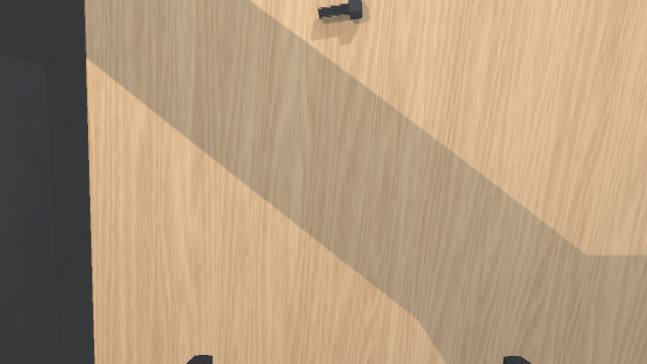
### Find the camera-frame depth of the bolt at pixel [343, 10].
Around 10 inches.

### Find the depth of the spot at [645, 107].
Around 11 inches.

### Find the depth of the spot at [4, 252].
Around 25 inches.

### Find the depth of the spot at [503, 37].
Around 10 inches.

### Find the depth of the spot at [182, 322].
Around 12 inches.

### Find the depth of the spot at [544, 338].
Around 12 inches.

